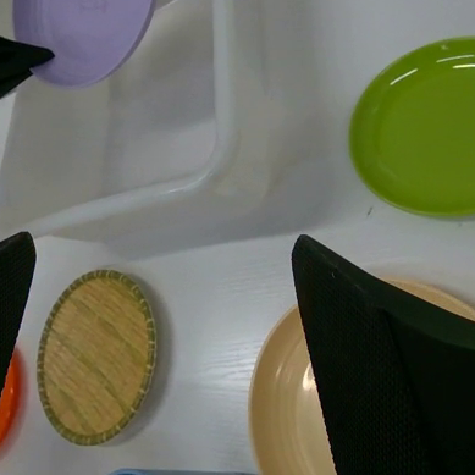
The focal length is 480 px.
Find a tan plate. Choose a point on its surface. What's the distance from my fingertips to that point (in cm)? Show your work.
Where the fingertips would meet: pixel (161, 245), depth ≈ 14.9 cm
Tan plate: pixel (98, 344), depth ≈ 52.7 cm
Ahead = object depth - fingertip depth = 52.7 - 14.9 = 37.8 cm
Right of the fingertips ≈ -8.5 cm
Down from the fingertips ≈ 15.9 cm
Total distance = √(ahead² + right² + down²) = √(37.8² + (-8.5)² + 15.9²) = 41.9 cm
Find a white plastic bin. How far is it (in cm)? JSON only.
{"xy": [174, 141], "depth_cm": 56.8}
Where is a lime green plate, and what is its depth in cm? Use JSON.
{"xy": [456, 128], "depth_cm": 37.3}
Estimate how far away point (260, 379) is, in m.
0.387
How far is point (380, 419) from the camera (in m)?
0.084
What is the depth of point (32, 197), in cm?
56.3
